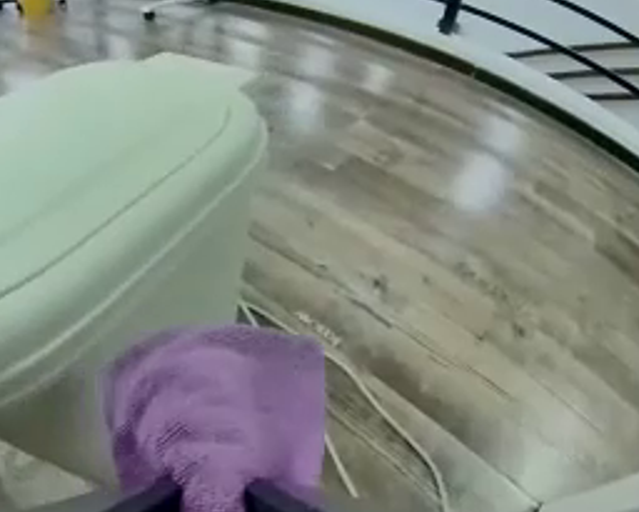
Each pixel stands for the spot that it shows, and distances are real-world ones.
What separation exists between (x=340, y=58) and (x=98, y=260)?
1579mm

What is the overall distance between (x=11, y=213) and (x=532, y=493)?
2.321 feet

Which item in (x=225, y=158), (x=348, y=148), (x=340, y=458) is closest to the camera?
(x=225, y=158)

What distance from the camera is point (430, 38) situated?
5.489 ft

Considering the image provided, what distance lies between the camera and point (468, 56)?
161.4 cm

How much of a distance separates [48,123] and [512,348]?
0.753m

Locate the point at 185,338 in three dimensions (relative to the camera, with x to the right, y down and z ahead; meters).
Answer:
(-0.046, 0.029, 0.125)

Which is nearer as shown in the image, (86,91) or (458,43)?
(86,91)

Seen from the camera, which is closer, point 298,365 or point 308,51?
point 298,365

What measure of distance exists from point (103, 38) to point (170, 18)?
0.394 meters

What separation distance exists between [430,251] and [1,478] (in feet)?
2.790

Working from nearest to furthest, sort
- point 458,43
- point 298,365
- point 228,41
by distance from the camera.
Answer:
1. point 298,365
2. point 228,41
3. point 458,43

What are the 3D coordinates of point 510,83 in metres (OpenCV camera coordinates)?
(0.829, -0.725, 1.559)

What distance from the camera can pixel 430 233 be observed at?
2.744 ft

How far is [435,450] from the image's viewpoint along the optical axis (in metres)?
0.517

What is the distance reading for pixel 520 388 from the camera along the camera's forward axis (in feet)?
2.043

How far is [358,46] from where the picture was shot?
1644 mm

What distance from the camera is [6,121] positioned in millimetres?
188

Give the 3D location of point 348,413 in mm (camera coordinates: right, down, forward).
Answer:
(48, 225, 528)

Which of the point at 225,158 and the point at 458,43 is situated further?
the point at 458,43

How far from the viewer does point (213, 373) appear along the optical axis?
0.388 ft

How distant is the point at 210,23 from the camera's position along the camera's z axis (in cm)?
165.0

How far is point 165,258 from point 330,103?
44.11 inches
